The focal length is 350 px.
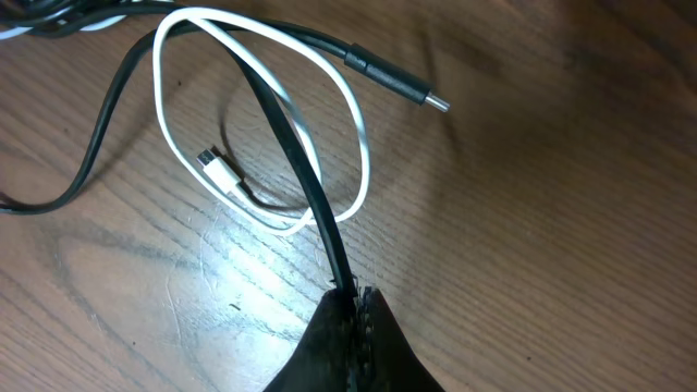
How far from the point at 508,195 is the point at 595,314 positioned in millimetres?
70

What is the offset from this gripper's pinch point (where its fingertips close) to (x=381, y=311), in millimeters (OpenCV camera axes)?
(8, -8, -15)

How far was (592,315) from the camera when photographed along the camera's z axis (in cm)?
16.4

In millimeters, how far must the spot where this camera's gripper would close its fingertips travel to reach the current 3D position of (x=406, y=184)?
87

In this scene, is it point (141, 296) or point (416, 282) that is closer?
point (416, 282)

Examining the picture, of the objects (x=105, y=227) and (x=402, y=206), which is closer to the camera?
(x=402, y=206)

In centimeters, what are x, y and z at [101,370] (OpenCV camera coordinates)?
(-14.4, 10.5, 20.7)

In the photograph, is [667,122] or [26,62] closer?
[667,122]

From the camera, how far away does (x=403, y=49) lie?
0.521ft

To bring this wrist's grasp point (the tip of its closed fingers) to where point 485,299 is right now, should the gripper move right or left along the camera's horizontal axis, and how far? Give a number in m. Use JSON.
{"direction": "right", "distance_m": 0.068}

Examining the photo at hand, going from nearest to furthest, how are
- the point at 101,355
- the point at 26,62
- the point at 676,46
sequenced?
the point at 676,46 → the point at 26,62 → the point at 101,355

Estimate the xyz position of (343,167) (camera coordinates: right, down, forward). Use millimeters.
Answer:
(-1, -13, 170)

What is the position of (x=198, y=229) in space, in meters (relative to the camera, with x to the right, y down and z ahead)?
(-0.077, 0.018, 0.185)

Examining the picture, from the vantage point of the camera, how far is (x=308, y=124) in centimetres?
16.9

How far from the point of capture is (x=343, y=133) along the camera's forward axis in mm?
168

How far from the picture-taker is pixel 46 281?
0.204 meters

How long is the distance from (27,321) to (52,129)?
118 millimetres

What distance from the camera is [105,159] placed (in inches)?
7.36

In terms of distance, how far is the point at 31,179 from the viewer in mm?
195

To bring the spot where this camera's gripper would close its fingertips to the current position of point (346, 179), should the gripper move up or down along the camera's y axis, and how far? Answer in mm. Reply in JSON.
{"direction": "up", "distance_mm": 42}

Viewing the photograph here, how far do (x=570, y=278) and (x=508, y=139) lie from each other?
0.233ft

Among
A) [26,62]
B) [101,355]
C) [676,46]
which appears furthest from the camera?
[101,355]

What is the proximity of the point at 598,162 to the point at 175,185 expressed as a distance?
0.202 m

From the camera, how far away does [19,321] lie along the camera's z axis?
0.210m

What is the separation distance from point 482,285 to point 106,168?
0.203 meters

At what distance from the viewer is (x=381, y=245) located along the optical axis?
173mm

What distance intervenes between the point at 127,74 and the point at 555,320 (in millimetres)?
243
